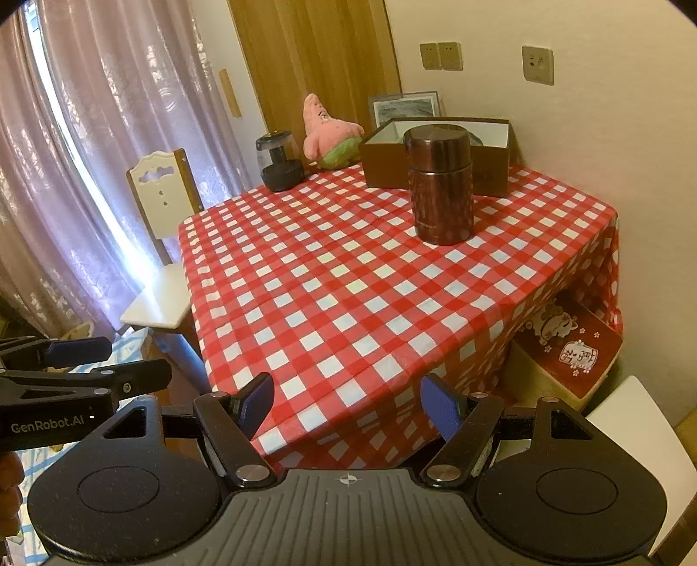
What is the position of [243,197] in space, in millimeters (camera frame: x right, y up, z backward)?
(-303, 308, -896)

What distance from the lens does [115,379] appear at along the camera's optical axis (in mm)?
125

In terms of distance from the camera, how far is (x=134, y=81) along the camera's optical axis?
1.071 m

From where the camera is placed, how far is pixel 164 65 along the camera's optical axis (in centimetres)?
109.2

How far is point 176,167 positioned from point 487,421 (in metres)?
1.312

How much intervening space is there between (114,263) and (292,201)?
1.378 m

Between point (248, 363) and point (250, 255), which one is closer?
point (248, 363)

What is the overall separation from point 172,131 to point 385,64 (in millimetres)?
1125

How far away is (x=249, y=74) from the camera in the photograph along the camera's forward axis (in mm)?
732

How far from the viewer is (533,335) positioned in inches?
24.67

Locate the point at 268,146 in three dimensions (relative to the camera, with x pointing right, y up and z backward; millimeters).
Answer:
(-207, 412, -778)

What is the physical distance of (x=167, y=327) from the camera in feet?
3.522

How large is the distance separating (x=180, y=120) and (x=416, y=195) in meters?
1.459

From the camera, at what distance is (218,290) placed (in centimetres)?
57.8

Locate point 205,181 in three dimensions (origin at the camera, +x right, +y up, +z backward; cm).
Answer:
(-76.2, 65.2, -157.4)

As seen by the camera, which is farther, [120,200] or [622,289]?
[120,200]

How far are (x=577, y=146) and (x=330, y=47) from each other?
0.747 metres

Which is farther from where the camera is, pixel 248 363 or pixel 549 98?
pixel 549 98

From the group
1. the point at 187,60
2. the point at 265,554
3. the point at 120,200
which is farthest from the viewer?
the point at 120,200

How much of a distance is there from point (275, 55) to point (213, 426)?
0.992 m

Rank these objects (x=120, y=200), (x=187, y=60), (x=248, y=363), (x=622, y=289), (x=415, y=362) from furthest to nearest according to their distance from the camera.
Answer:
(x=120, y=200)
(x=187, y=60)
(x=622, y=289)
(x=248, y=363)
(x=415, y=362)

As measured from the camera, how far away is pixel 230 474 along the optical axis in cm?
5.6

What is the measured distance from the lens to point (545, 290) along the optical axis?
1.485ft
